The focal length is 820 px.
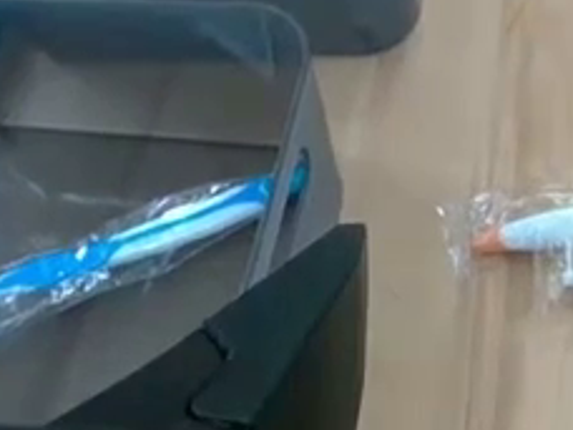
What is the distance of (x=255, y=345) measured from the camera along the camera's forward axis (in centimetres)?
7.5

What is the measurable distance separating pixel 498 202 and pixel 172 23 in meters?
0.135

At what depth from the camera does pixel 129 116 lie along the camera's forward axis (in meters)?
0.358

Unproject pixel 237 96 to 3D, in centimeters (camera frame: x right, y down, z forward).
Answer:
(-1.9, -5.0, 34.7)

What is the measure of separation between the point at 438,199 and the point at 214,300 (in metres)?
0.089

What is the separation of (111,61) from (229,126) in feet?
0.227

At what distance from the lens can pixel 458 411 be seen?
0.265 meters

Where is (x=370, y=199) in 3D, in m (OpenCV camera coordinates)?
(0.032, -0.006, 0.308)

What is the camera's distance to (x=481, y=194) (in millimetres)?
294

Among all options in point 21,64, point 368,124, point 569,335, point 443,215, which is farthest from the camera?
point 21,64

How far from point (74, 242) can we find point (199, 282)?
2.25 inches

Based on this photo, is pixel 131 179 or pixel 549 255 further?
pixel 131 179

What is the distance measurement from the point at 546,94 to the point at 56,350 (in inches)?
8.07

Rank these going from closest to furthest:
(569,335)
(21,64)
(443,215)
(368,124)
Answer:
1. (569,335)
2. (443,215)
3. (368,124)
4. (21,64)

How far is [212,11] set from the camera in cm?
27.1

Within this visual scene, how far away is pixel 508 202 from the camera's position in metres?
0.290

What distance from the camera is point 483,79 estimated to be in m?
0.315

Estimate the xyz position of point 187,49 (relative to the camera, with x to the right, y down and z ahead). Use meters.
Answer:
(-0.040, -0.069, 0.344)

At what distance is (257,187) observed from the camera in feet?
1.022

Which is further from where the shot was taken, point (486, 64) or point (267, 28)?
point (486, 64)

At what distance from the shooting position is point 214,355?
0.073m

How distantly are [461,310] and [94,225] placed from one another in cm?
14.9

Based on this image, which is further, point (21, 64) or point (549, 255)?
point (21, 64)
